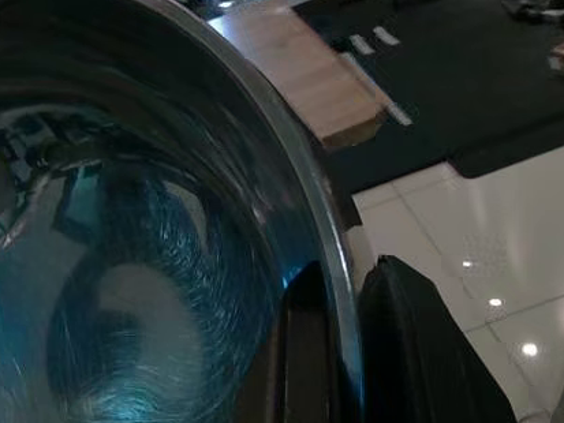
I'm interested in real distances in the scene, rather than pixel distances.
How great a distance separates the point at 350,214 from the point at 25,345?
4.16 inches

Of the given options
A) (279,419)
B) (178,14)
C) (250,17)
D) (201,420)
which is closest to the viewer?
(279,419)

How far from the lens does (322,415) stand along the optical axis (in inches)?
2.70

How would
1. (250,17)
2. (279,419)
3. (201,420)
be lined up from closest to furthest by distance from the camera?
(279,419), (201,420), (250,17)

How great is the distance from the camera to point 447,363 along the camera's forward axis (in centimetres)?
7.2

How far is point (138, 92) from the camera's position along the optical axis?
12.5 cm

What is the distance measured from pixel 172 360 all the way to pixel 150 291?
18 millimetres

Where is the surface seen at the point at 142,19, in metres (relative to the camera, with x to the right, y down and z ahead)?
(-0.026, -0.035, 0.103)

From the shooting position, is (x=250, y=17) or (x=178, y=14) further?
(x=250, y=17)

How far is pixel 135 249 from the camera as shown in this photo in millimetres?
140

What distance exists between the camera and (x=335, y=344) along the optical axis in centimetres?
7.7

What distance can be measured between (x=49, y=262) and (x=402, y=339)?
108 millimetres

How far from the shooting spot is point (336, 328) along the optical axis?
78 millimetres

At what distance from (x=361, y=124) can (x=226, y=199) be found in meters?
0.368

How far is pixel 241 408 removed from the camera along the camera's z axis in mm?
73

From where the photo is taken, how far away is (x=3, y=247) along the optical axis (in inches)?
6.05

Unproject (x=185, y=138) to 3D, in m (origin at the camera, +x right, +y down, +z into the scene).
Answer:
(-0.022, -0.016, 0.125)

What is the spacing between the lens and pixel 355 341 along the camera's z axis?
0.253 ft

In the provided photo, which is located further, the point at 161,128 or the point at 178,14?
the point at 161,128

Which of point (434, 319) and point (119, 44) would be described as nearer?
point (434, 319)

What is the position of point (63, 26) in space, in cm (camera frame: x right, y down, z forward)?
(-4.7, -4.0, 11.9)

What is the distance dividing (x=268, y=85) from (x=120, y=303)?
7.8cm

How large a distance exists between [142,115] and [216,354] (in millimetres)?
58
